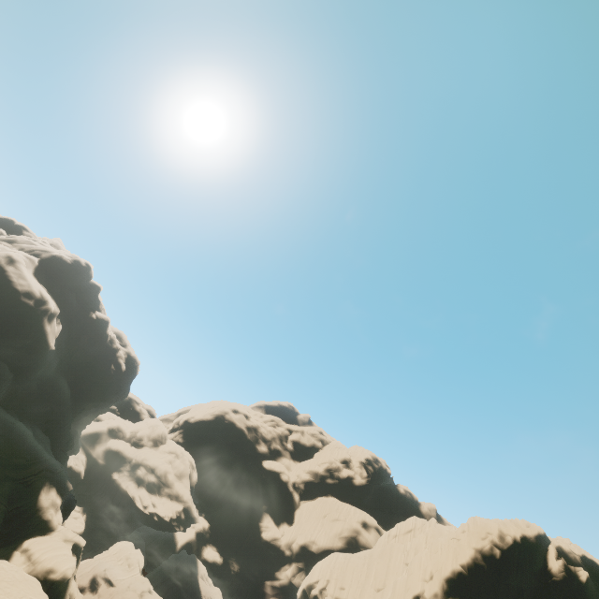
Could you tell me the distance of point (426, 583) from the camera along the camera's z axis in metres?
37.7

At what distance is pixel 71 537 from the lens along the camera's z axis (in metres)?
34.2

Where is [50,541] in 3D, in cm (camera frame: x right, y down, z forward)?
(-2673, 2593, 3209)

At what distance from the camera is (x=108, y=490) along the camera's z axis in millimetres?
68625

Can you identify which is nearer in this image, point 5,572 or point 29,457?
point 5,572

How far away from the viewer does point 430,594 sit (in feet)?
120

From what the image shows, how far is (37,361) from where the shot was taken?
40.1 m

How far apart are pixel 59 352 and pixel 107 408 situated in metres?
19.5

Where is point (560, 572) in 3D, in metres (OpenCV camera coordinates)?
(30.22, 31.63, 34.72)

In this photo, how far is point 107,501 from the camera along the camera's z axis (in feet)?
222

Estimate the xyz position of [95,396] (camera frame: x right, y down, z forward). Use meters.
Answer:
(-36.43, 17.33, 53.59)

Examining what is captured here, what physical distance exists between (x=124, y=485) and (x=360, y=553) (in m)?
53.3

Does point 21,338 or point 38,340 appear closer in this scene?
point 21,338

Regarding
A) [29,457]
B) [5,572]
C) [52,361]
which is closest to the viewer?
[5,572]

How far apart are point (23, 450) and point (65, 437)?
13.5 metres

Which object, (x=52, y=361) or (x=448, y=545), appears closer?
(x=448, y=545)

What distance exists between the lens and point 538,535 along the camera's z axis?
3862cm

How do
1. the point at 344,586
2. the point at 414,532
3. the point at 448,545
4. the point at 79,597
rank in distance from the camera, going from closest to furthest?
the point at 79,597
the point at 448,545
the point at 344,586
the point at 414,532

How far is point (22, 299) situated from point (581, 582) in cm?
7383

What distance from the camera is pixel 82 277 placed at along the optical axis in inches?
2153

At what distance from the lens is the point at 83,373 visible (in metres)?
52.8

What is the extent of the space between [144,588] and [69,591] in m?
23.9

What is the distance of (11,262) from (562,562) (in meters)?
76.7
